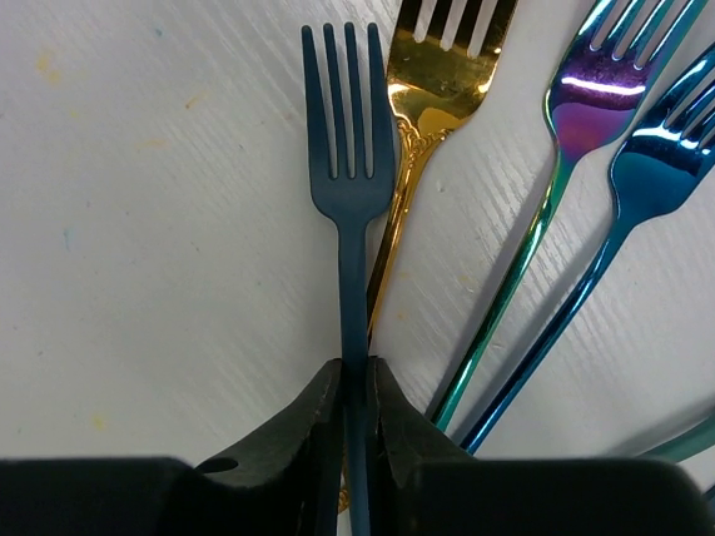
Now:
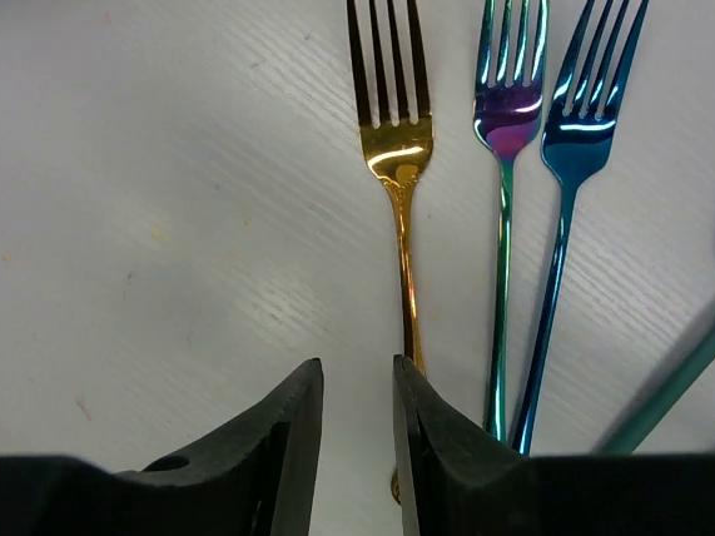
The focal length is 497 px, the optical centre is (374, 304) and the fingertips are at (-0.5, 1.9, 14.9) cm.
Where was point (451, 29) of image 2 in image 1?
out of view
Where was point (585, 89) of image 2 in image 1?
[706, 102]
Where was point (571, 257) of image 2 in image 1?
[586, 300]
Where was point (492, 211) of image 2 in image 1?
[522, 212]
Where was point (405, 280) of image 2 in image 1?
[384, 260]
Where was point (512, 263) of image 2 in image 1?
[517, 283]
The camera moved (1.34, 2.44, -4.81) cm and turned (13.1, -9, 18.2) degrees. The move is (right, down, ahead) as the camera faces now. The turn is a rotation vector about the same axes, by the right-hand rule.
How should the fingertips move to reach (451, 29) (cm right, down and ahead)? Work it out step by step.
Match in image 1: out of view, so can't triangulate
Estimated depth ≈ 17.2 cm
Right of the camera = (x - centre x) · depth / focal length = (451 - 374) · 17.2 / 497 = 2.7 cm
Down from the camera = (y - centre y) · depth / focal length = (29 - 304) · 17.2 / 497 = -9.5 cm
From the fingertips = (right, down, depth) - fingertips = (2.7, -9.5, 17.2) - (-0.5, 1.9, 14.9) = (3.2, -11.4, 2.3) cm
Between the fingers? no
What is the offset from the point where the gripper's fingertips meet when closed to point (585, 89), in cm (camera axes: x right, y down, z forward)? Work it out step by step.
Match in image 1: (706, 102)
Lens distortion: small
Corrected for the turn = (706, 102) rotated by (-13.1, 9, -18.2) degrees = (726, 104)
Shift in x = 726 - 585 = 141 px
Pixels from centre = 726 - 374 = 352 px
Depth = (focal length · move right - pixels from centre · move ahead) / shift = (497 · 1.34 - 352 · (-4.81)) / 141 = (665.98 - (-1693.12)) / 141 = 2359.1 / 141 = 16.7 cm
Right of the camera = (x - centre x) · depth / focal length = (585 - 374) · 16.7 / 497 = 7.1 cm
Down from the camera = (y - centre y) · depth / focal length = (89 - 304) · 16.7 / 497 = -7.2 cm
From the fingertips = (right, down, depth) - fingertips = (7.1, -7.2, 16.7) - (-0.5, 1.9, 14.9) = (7.6, -9.1, 1.8) cm
Between the fingers? no
